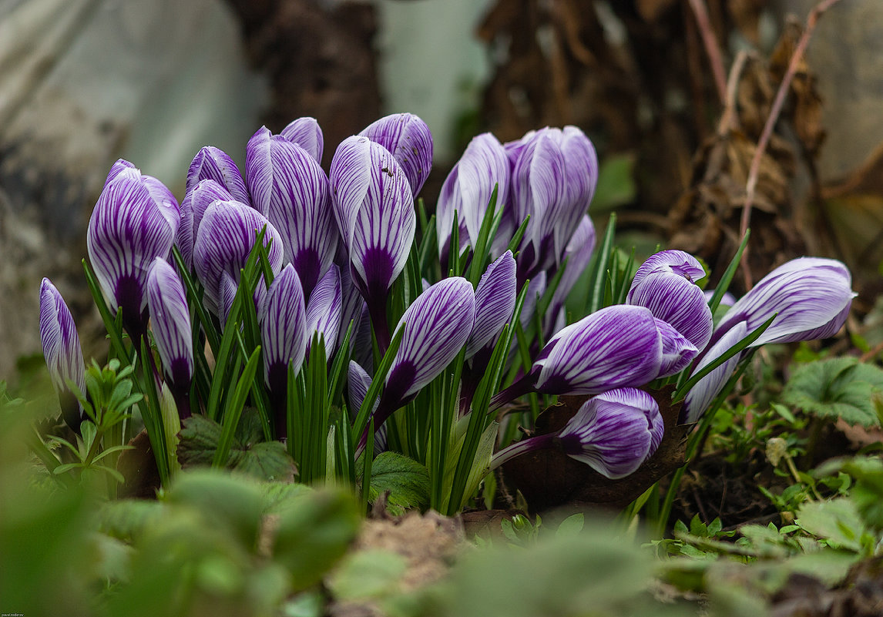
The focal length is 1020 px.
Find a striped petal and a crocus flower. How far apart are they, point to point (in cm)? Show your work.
Striped petal: at (293, 203), depth ~ 26.4 cm
Crocus flower: at (373, 219), depth ~ 25.6 cm
Gap in the image plane ~ 2.2 cm
Depth gap = 26.4 - 25.6 = 0.8 cm
Distance = sqrt(gap in the image plane**2 + depth gap**2) = sqrt(2.2**2 + 0.8**2) = 2.3 cm
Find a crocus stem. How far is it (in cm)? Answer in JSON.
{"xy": [523, 448], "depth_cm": 26.8}
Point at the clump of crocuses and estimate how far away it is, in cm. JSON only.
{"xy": [405, 300], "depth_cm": 28.2}
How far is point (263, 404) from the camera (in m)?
0.262
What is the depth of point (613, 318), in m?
0.247
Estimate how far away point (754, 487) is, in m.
0.331
